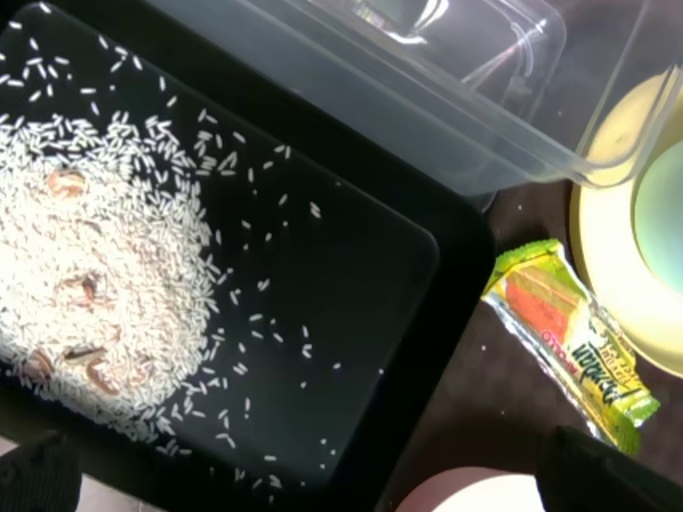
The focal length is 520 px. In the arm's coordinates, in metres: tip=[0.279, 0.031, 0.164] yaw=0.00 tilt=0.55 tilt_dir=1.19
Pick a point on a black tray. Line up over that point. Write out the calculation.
Black tray: pixel (330, 319)
Spot straight below the gripper: (224, 355)
Error right in the picture ≈ 0.054 m
Error up in the picture ≈ 0.018 m
Picture right, in the arm's axes = (cos(yaw), sin(yaw)) = (cos(0.00), sin(0.00)) = (1.000, 0.000)
Picture up, in the arm's axes = (-sin(yaw), cos(yaw)) = (0.000, 1.000)
Move = error right * picture right + error up * picture up = 0.054 * (1.000, 0.000) + 0.018 * (0.000, 1.000) = (0.054, 0.018) m
New position = tip + move = (0.279, 0.031) + (0.054, 0.018) = (0.333, 0.049) m
Length of the move = sqrt(0.054^2 + 0.018^2) = 0.057 m
Lined up already (within 0.02 m)? 0.057 >= 0.02, so no
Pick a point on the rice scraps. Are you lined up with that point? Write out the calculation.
Rice scraps: pixel (59, 304)
Spot straight below the gripper: (224, 355)
Error right in the picture ≈ -0.079 m
Error up in the picture ≈ 0.025 m
Picture right, in the arm's axes = (cos(yaw), sin(yaw)) = (cos(0.00), sin(0.00)) = (1.000, 0.000)
Picture up, in the arm's axes = (-sin(yaw), cos(yaw)) = (0.000, 1.000)
Move = error right * picture right + error up * picture up = -0.079 * (1.000, 0.000) + 0.025 * (0.000, 1.000) = (-0.079, 0.025) m
New position = tip + move = (0.279, 0.031) + (-0.079, 0.025) = (0.200, 0.056) m
Length of the move = sqrt((-0.079)^2 + 0.025^2) = 0.083 m
Lined up (within 0.02 m)? 0.083 >= 0.02, so no
